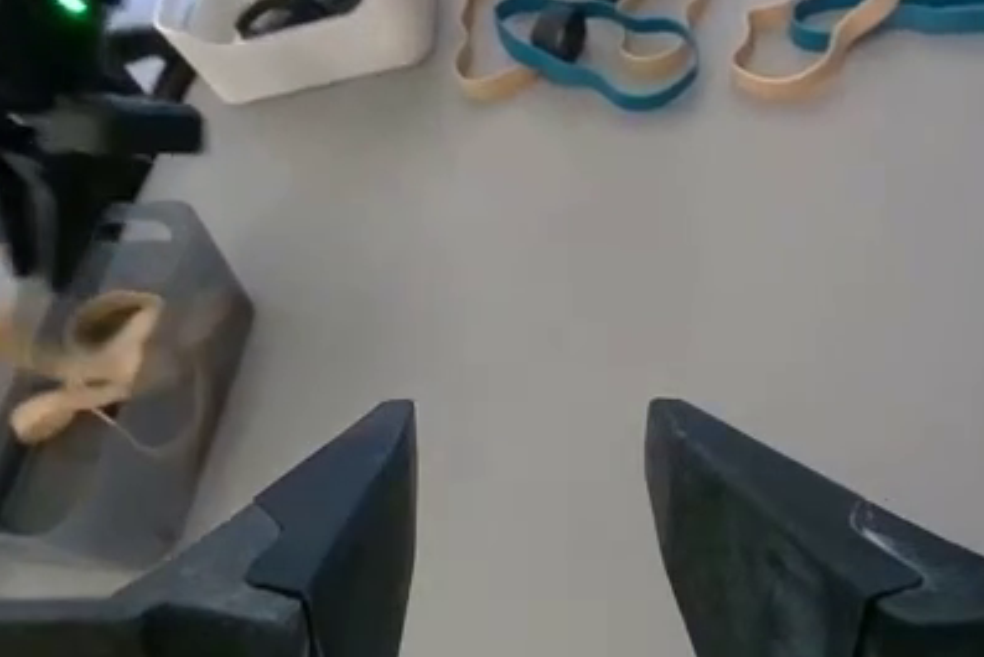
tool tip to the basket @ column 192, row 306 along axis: 32.1 cm.
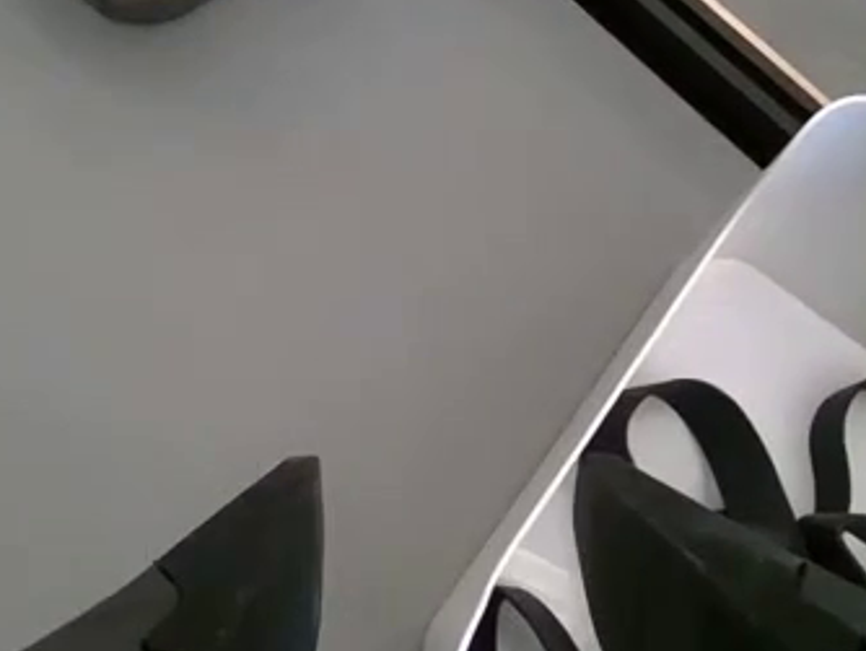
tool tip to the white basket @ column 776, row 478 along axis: 11.1 cm.
